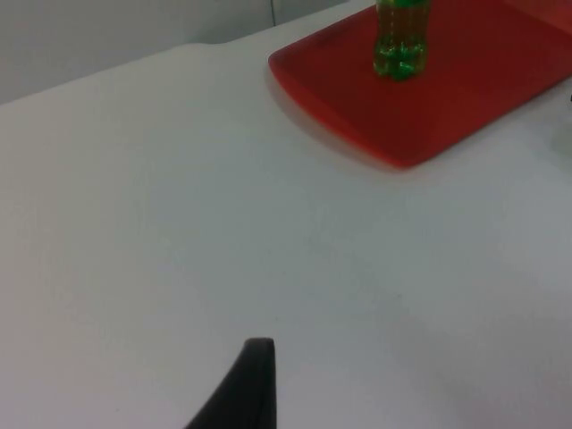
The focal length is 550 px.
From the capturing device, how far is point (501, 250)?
1.589 ft

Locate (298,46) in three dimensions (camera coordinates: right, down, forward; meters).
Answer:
(0.011, -0.225, 0.698)

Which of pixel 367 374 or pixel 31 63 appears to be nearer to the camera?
pixel 367 374

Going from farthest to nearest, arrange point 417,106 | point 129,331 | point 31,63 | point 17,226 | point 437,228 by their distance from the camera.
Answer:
point 31,63 → point 417,106 → point 17,226 → point 437,228 → point 129,331

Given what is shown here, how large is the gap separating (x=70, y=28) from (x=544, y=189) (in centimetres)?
56.2

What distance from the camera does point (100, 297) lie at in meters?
0.486

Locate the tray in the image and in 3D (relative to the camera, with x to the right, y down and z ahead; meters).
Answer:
(401,124), at (0.122, -0.109, 0.599)

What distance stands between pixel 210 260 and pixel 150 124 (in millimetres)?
222

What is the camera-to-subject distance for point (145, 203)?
1.829 ft

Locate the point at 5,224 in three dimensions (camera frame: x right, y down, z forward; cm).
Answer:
(-28.3, 0.0, 55.3)

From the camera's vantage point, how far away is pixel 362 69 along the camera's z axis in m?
0.671

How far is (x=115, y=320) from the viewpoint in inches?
18.46

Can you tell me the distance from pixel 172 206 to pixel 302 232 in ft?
0.449

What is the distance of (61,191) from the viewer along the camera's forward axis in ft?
1.896

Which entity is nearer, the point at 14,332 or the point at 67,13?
the point at 14,332

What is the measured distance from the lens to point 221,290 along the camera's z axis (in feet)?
1.573

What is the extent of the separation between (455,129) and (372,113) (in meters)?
0.092

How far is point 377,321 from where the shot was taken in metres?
0.448
